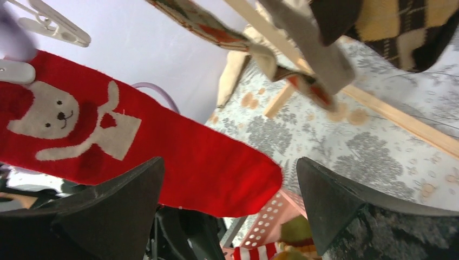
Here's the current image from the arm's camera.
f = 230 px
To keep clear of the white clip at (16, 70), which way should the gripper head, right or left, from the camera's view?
right
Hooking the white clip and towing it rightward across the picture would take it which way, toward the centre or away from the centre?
toward the centre
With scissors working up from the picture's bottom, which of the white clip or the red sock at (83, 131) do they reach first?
the red sock
